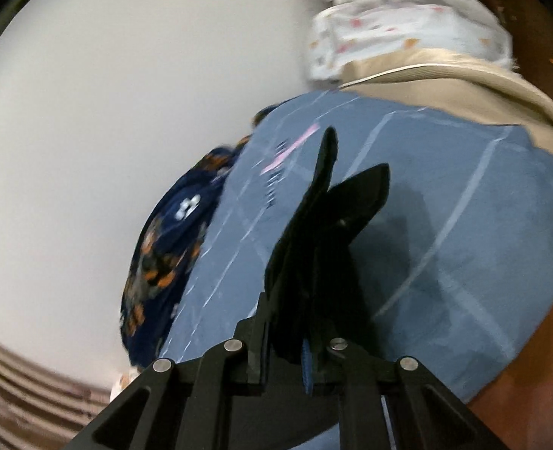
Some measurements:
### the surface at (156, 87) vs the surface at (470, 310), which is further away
surface at (156, 87)

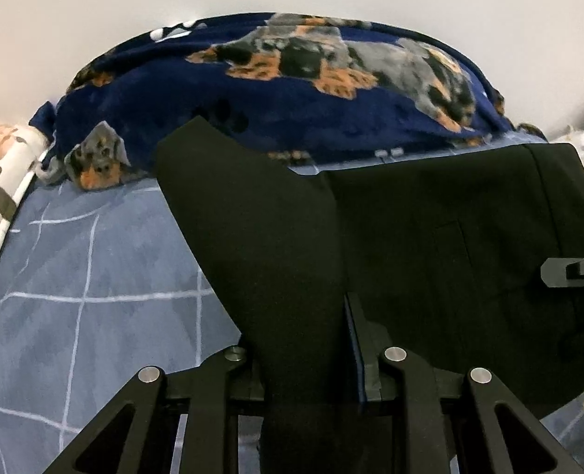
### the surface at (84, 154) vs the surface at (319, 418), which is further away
surface at (84, 154)

